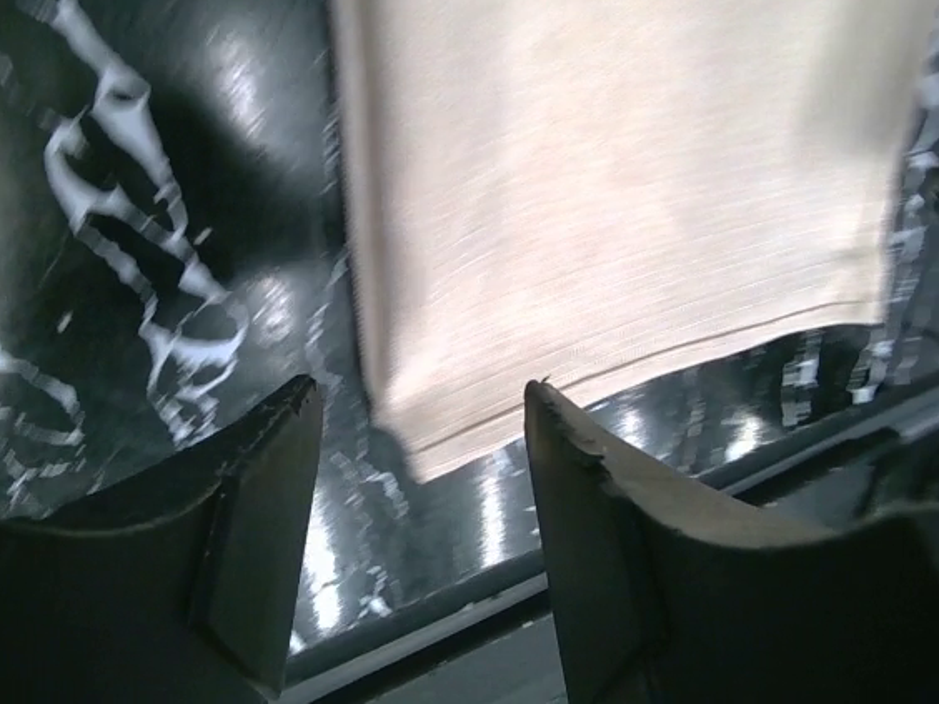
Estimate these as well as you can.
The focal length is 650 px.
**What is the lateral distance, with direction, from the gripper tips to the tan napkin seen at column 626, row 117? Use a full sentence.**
In the left-right direction, the tan napkin is displaced from the claw by 6.4 centimeters to the right.

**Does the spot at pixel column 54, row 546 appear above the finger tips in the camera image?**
No.

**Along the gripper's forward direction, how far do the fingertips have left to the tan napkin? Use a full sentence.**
In the gripper's forward direction, the gap from the tips to the tan napkin measures 10.4 centimeters.

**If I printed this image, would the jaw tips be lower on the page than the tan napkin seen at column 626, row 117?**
Yes.

